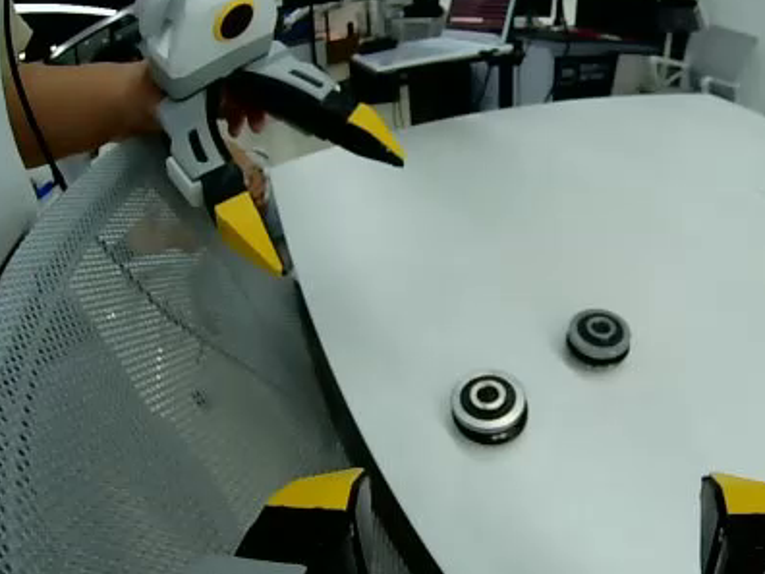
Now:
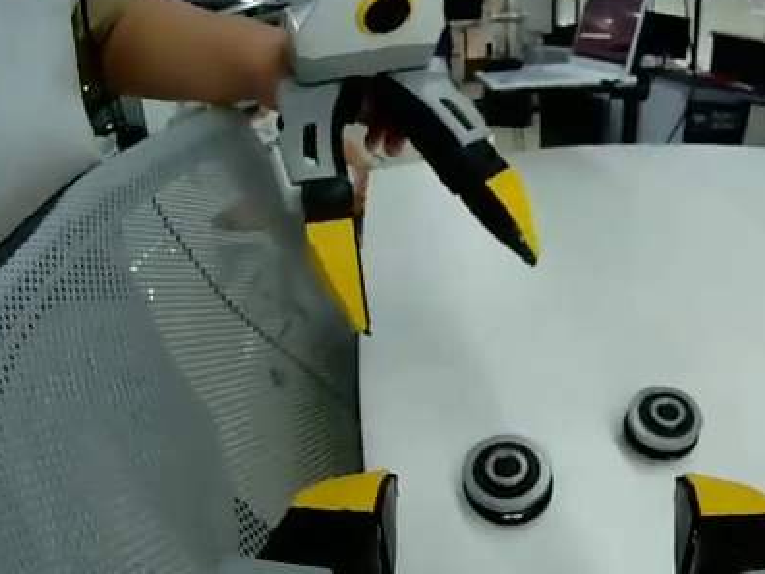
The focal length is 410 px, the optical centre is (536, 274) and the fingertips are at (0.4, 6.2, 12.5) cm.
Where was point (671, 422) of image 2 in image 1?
[605, 335]
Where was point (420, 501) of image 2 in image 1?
[418, 442]
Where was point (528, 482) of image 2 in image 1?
[508, 404]
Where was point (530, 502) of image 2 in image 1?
[512, 420]
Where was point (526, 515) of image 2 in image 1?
[511, 432]
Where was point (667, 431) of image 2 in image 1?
[603, 343]
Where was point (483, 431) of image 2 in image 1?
[456, 369]
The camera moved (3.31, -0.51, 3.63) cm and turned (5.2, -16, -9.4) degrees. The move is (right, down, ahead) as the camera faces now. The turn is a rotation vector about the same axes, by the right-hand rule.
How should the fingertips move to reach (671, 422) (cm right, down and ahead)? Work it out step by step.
Match in image 1: (605, 335)
Lens distortion: too large to triangulate
Estimated depth ~ 19.2 cm
Right of the camera ~ 6.9 cm
Down from the camera ~ 7.5 cm
From the fingertips = (right, down, depth) - fingertips = (6.9, 7.5, 19.2) - (0.4, 6.2, 12.5) = (6.5, 1.3, 6.7) cm
Is that point where the fingertips would close? no
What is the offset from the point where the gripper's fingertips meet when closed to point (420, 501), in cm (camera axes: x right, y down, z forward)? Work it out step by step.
Match in image 1: (418, 442)
Lens distortion: noticeable, but triangulation still works here
Without the rotation = (418, 442) rotated by (-5.2, 16, 9.4) degrees = (505, 465)
Shift in x = 505 - 420 = 85 px
Pixels from centre = 505 - 536 = -31 px
Depth = (focal length * move right - pixels from centre * move ahead) / shift = (410 * 3.31 - (-31) * 3.63) / 85 = (1357.1 - (-112.53)) / 85 = 1469.63 / 85 = 17.3 cm
Right of the camera ~ -5.7 cm
Down from the camera ~ 11.1 cm
From the fingertips = (right, down, depth) - fingertips = (-5.7, 11.1, 17.3) - (0.4, 6.2, 12.5) = (-6.1, 4.9, 4.8) cm
Is that point where the fingertips would close? no
